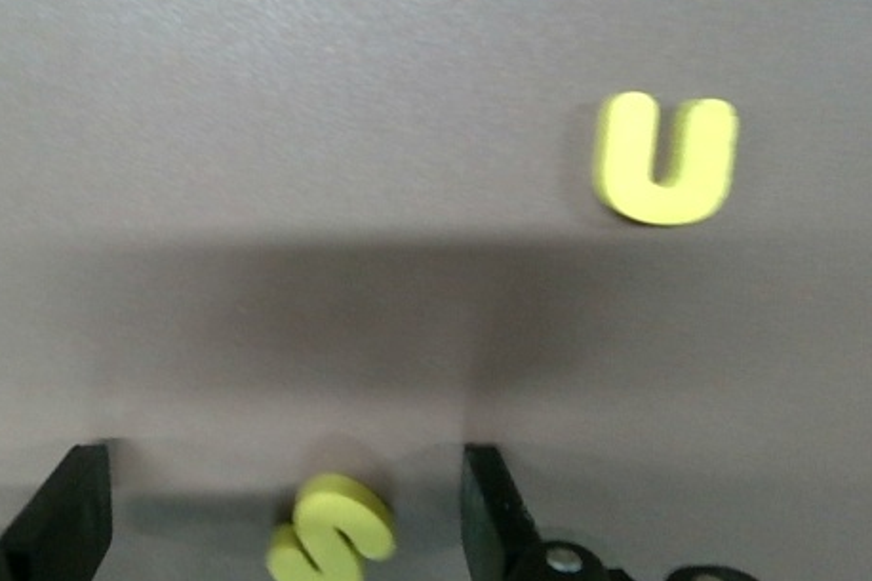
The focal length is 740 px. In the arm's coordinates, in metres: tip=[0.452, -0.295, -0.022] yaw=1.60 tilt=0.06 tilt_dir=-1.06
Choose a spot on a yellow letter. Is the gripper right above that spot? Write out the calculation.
Yellow letter: at (339, 526)
Where the gripper would land: (285, 472)
Error right in the image ≈ 0.014 m
Error up in the image ≈ -0.001 m
Image right, in the arm's axes = (cos(yaw), sin(yaw)) = (cos(1.60), sin(1.60)) = (-0.029, 1.000)
Image up, in the arm's axes = (-sin(yaw), cos(yaw)) = (-1.000, -0.029)
Move = error right · image right + error up · image up = 0.014 · (-0.029, 1.000) + (-0.001) · (-1.000, -0.029) = (0.001, 0.014) m
New position = tip + move = (0.452, -0.295) + (0.001, 0.014) = (0.453, -0.281) m
Distance to move = √(0.001² + 0.014²) = 0.014 m
Lined up (within 0.02 m)? 0.014 < 0.02, so yes
